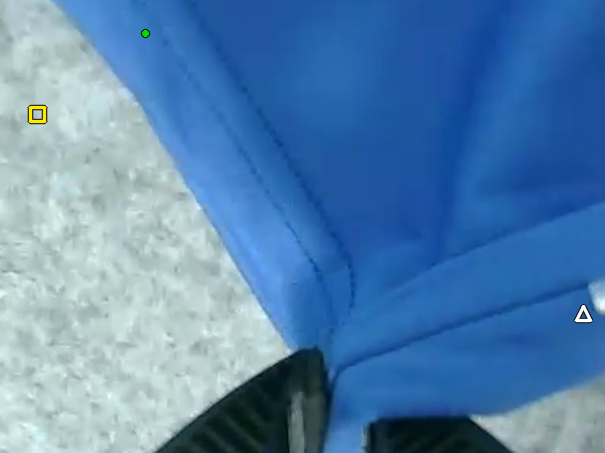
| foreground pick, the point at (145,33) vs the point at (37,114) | point at (145,33) |
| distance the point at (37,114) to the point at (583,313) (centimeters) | 11.1 |
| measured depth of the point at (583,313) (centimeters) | 11.4 |
